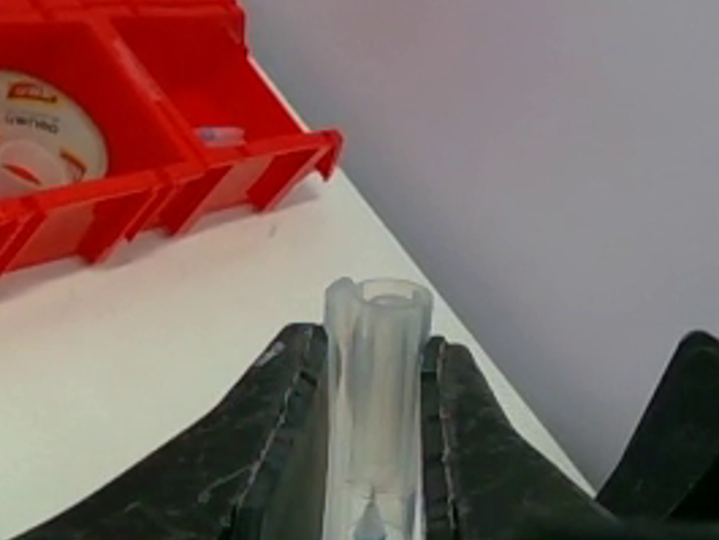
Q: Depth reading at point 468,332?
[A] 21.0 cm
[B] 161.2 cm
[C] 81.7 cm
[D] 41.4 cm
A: [C] 81.7 cm
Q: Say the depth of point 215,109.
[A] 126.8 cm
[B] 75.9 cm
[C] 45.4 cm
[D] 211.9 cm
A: [B] 75.9 cm
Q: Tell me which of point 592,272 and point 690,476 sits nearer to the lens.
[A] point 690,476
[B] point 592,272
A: [A] point 690,476
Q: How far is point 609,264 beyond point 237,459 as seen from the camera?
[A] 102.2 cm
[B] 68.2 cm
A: [B] 68.2 cm
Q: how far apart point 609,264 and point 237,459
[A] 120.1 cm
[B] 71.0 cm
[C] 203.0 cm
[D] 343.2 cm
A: [B] 71.0 cm
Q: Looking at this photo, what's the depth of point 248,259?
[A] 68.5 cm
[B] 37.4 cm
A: [A] 68.5 cm
